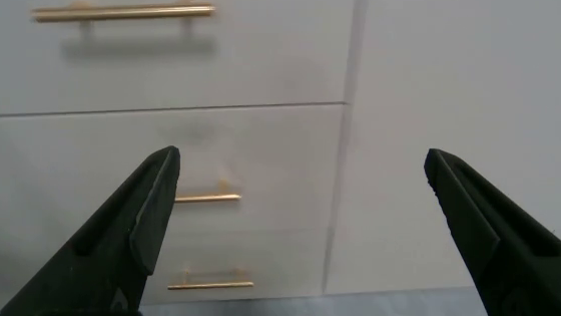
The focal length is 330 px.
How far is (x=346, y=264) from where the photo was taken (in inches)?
27.11

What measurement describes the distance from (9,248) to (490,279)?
716 millimetres

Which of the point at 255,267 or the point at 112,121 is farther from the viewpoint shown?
the point at 255,267

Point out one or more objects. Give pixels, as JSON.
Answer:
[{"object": "drawer fronts", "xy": [162, 141]}]

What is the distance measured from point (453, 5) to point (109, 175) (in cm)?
46.2

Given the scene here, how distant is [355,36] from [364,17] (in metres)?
0.020

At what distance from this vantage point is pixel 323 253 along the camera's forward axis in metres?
0.647

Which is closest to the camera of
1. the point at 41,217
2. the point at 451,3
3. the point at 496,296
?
the point at 496,296

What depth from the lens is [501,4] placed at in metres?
0.331

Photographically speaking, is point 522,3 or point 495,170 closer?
point 522,3

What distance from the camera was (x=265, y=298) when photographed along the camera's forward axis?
74.4 cm

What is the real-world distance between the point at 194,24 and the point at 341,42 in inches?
5.94

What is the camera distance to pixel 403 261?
69.6 centimetres

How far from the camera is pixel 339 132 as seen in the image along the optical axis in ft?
1.423

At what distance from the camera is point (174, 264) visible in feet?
2.063

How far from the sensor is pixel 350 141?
1.467ft

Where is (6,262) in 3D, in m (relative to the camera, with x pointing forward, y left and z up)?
(0.590, 0.502, -0.191)

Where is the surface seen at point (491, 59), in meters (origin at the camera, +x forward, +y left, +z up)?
(0.377, -0.244, 0.114)
